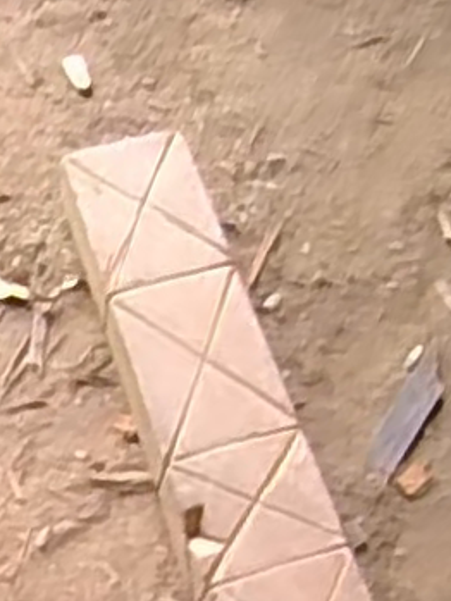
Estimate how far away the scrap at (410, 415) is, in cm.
46.7
